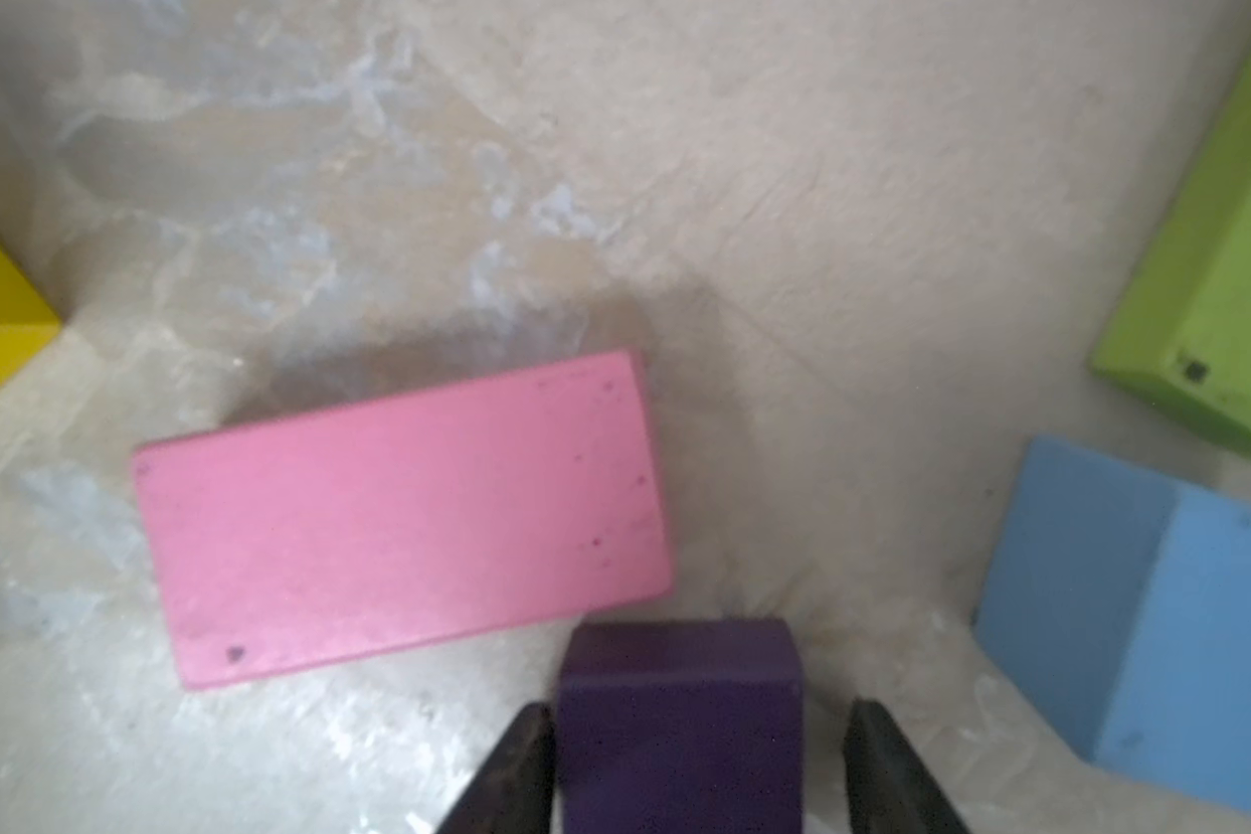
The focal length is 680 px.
If the wrist camera were aimed at the blue cube seen at 1209,636, which way should it pan to aim at the pink bar, right or left?

left

Cropping slivers off the image's lower edge, which object is lost sooner, the pink bar or the blue cube seen at 1209,636?

the blue cube

Seen from the reverse side of a transparent slide of this photo, which side of the pink bar is the purple cube seen at 679,698 on: left or right?

left

In a mirrored copy of this image, which would be further left, the blue cube seen at 1209,636 or the purple cube seen at 679,698?

the blue cube

